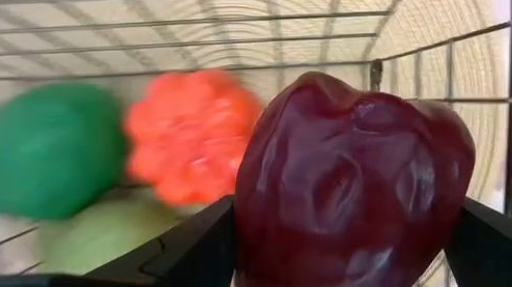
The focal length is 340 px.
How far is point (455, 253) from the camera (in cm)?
9.2
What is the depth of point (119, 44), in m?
0.22
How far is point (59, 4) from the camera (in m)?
0.21
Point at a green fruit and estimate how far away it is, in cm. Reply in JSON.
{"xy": [51, 141], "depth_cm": 17.1}
